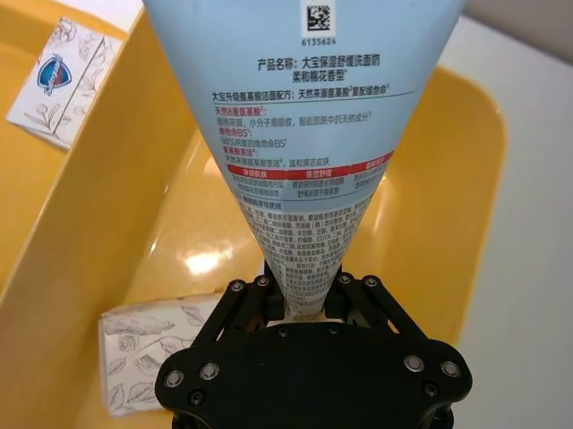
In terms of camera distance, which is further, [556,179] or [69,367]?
[556,179]

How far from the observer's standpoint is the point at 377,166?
9.3 centimetres

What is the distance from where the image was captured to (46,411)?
0.659 feet

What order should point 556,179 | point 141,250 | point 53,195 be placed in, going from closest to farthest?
point 53,195 < point 141,250 < point 556,179

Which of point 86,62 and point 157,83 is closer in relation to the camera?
point 86,62

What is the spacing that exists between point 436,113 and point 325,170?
0.157 metres

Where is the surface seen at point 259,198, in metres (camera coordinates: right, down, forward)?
(-0.008, -0.004, 0.095)

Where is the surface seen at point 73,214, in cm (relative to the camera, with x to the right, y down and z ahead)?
(-10.8, 0.1, 17.5)

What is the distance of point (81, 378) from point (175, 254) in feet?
0.325

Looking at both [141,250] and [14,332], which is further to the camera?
[141,250]

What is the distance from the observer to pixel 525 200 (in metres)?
0.302

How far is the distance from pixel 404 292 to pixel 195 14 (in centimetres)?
21.3

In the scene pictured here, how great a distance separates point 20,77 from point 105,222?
0.156 metres

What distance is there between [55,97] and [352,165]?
0.159 metres

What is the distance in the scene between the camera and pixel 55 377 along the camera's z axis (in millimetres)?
202

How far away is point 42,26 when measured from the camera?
211 millimetres

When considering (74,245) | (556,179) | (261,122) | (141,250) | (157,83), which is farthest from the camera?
(556,179)

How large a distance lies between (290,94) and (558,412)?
36.5cm

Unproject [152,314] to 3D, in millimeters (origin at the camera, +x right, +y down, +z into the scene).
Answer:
(-84, 63, 217)

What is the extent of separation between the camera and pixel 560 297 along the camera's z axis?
298 millimetres

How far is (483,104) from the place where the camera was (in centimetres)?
17.9

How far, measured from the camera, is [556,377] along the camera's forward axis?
0.960 feet

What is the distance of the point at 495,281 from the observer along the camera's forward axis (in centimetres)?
29.3
